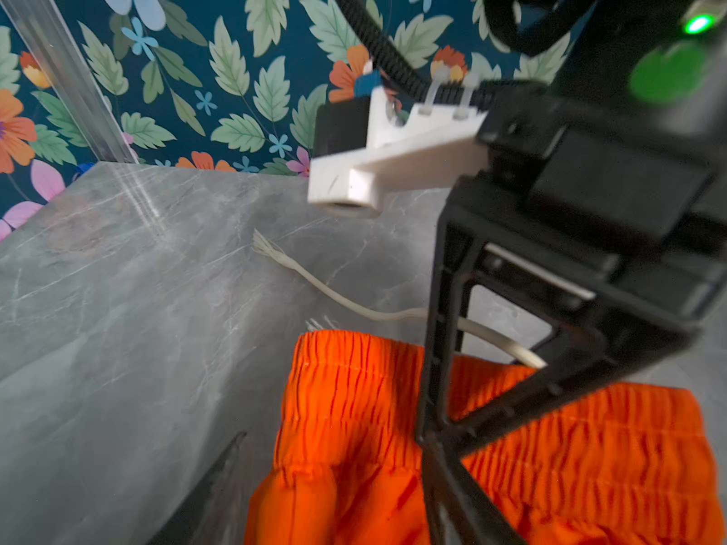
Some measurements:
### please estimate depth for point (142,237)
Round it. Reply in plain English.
It's roughly 11 inches from the lens.

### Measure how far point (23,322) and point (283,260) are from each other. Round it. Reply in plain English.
Around 8 inches.

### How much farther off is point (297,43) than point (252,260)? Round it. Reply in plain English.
Around 2 inches deeper.

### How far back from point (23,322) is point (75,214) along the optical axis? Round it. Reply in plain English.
That's about 3 inches.

